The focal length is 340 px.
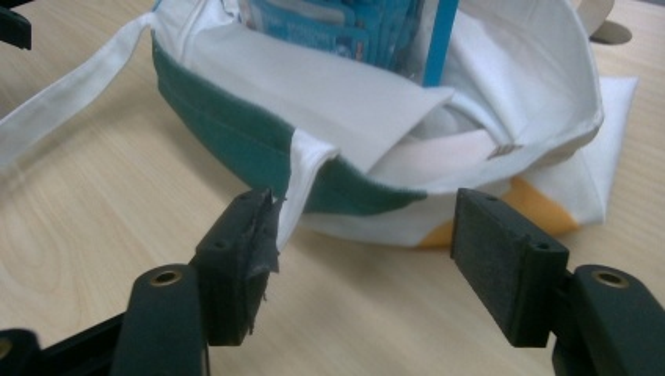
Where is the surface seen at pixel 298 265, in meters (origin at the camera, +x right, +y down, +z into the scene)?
(-0.018, 0.043, 0.190)

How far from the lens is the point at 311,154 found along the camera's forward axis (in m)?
0.158

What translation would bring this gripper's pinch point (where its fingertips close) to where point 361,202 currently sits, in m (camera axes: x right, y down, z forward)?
(0.006, 0.001, 0.053)

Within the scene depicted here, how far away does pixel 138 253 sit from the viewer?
20.0cm

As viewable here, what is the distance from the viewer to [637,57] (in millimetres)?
282

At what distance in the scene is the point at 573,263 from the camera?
7.16 inches

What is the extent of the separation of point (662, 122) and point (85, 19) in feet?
1.803

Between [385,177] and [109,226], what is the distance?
174 mm

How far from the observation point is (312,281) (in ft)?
0.604

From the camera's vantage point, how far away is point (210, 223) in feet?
0.689

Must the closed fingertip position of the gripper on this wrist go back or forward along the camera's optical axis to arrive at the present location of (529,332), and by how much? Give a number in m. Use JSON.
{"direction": "back", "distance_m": 0.039}

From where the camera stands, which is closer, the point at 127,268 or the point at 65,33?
the point at 127,268

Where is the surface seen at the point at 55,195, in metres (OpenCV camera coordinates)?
(-0.188, 0.005, 0.231)

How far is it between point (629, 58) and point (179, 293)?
0.373 m

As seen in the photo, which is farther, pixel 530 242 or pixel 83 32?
pixel 83 32

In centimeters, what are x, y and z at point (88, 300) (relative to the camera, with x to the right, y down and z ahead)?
(-13.3, 6.1, 18.5)

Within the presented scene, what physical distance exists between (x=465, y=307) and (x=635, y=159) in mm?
160

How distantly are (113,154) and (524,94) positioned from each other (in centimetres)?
28.7

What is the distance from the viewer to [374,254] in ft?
0.627

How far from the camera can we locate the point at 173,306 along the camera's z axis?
5.8 centimetres

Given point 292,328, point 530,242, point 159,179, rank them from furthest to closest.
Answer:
point 159,179, point 292,328, point 530,242

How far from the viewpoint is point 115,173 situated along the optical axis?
24.0 cm

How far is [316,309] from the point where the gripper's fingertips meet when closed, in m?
0.086

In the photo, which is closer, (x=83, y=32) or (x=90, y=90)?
(x=90, y=90)

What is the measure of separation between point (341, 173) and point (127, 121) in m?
0.207

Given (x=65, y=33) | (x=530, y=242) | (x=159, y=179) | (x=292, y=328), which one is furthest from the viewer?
(x=65, y=33)

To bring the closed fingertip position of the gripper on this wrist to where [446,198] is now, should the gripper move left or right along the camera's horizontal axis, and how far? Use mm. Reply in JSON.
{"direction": "right", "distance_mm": 46}
